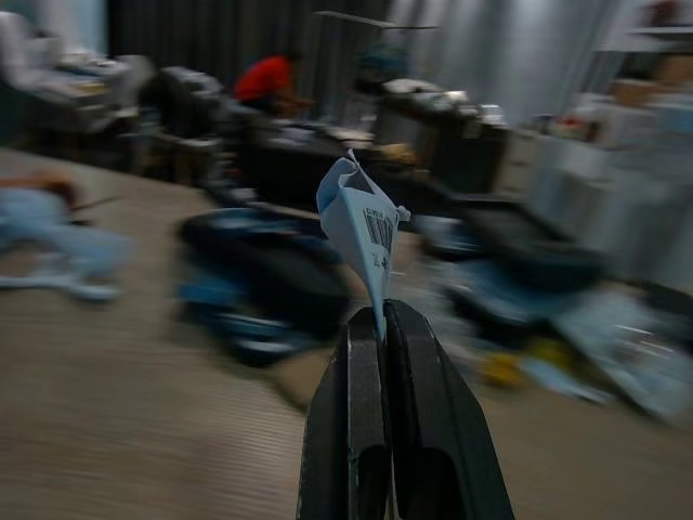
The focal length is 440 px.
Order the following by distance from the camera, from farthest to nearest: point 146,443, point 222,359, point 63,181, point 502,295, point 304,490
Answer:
point 63,181 → point 502,295 → point 222,359 → point 146,443 → point 304,490

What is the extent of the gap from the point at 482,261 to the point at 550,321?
0.085m

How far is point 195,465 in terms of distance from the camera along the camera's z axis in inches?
8.64

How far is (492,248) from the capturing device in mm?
432

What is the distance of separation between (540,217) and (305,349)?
1.077ft

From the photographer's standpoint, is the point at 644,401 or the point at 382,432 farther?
the point at 644,401

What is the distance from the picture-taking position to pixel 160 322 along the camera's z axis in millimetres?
327

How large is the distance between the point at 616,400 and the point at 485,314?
0.117m

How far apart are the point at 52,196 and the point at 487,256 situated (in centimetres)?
45.4

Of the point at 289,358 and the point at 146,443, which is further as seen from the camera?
the point at 289,358

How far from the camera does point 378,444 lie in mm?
63

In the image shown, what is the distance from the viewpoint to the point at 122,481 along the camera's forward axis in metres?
0.206

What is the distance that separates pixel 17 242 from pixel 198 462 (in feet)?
0.962

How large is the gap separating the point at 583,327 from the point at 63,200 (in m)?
0.528

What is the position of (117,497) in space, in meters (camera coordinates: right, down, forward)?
(-0.103, 0.111, 0.199)

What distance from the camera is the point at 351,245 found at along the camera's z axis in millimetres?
110

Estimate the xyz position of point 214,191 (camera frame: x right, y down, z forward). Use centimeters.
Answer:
(-17.3, -8.5, 59.3)

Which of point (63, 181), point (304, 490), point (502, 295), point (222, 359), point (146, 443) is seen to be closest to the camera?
point (304, 490)

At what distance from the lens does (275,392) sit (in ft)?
0.909

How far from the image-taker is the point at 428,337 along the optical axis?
0.281 ft

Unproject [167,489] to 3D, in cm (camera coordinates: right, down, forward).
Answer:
(-8.3, 11.0, 20.5)

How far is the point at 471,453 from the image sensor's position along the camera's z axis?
0.065 m

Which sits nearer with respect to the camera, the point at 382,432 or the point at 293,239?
the point at 382,432
